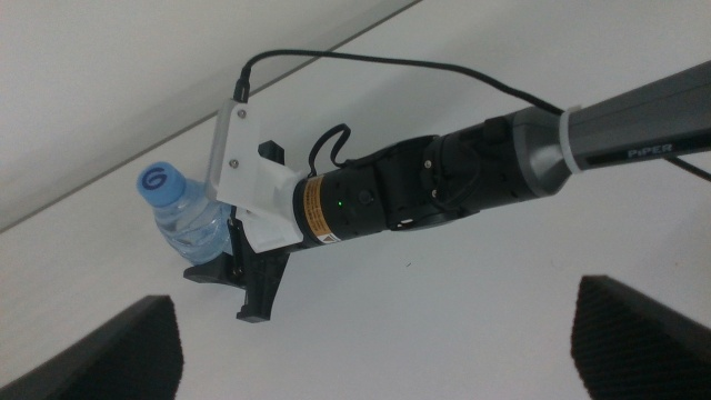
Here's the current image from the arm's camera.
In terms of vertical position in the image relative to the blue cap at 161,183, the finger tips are further down.
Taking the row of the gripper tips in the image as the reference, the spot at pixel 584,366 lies below it.
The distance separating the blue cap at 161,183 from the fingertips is 30.2 cm.
